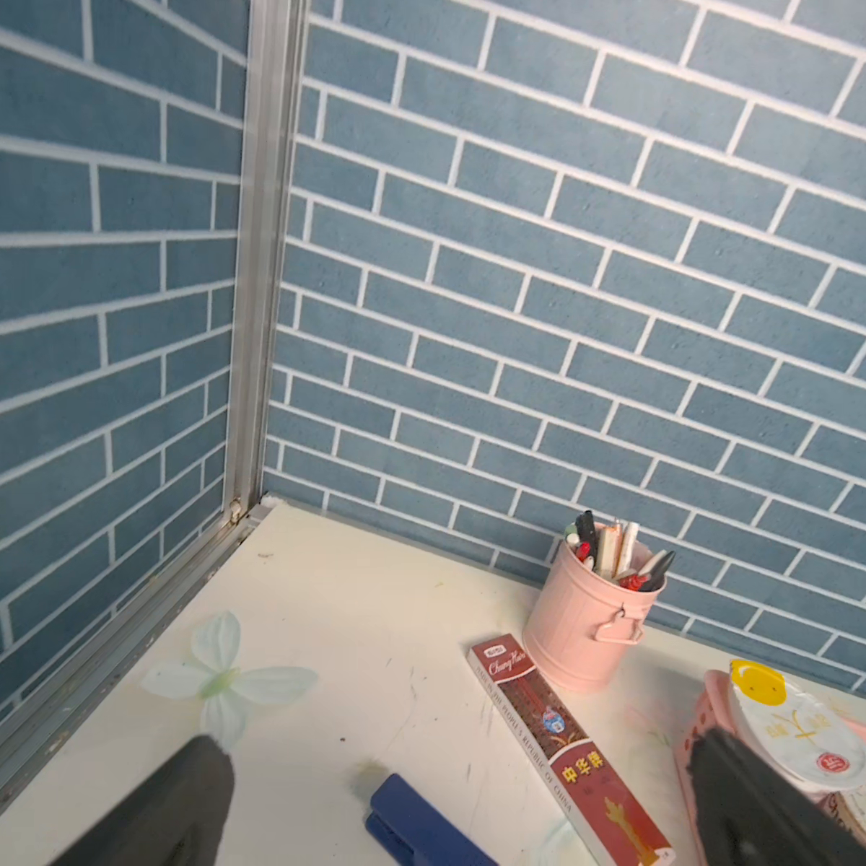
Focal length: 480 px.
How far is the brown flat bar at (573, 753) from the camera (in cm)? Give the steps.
Physical span ≈ 5.0 cm
Opposite edges: (542, 777), (592, 740)
Span in pixels = √((592 − 542)² + (777 − 740)²) = 62 px
Distance from the camera = focal length × physical span ÷ span in pixels = 480 × 5.0 ÷ 62 = 38.7 cm
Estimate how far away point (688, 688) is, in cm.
48.5
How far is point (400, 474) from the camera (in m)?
0.565
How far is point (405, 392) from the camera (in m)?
0.525
